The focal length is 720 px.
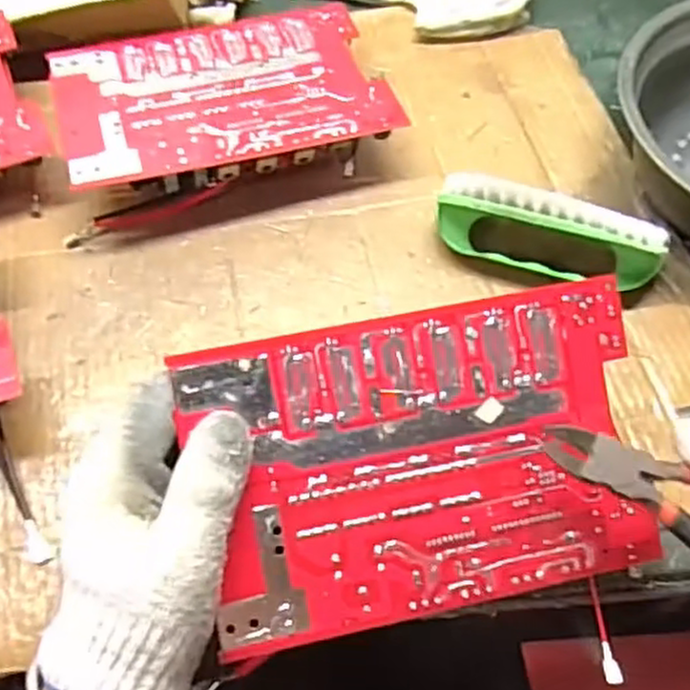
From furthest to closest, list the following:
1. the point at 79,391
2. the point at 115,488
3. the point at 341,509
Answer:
the point at 79,391, the point at 341,509, the point at 115,488

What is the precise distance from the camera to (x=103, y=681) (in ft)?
0.844

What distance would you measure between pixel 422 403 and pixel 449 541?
61 mm

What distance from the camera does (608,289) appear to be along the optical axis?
1.067ft

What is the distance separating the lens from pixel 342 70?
457 millimetres

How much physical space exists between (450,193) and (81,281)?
0.716 ft

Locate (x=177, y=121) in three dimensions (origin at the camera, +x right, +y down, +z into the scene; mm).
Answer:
(-98, -131, 423)

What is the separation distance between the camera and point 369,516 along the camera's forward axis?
1.002 feet

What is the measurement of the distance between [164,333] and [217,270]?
5.1 cm

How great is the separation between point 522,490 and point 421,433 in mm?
52

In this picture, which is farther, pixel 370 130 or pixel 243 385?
pixel 370 130

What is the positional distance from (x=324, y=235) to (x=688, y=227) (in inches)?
8.50

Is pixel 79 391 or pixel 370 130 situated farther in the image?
pixel 370 130

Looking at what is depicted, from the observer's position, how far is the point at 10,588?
329mm

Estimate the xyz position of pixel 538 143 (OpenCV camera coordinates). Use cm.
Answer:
(12.5, -13.0, 47.9)

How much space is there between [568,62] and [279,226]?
0.796 feet

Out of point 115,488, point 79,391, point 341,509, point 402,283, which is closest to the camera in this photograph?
point 115,488

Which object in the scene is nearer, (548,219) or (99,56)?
(548,219)

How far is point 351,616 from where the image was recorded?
0.993 feet

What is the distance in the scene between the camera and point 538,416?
12.59 inches

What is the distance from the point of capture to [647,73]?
43.7 cm

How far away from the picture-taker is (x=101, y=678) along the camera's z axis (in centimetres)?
25.7

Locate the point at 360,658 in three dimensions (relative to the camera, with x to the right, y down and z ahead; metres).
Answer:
(0.011, 0.226, 0.517)
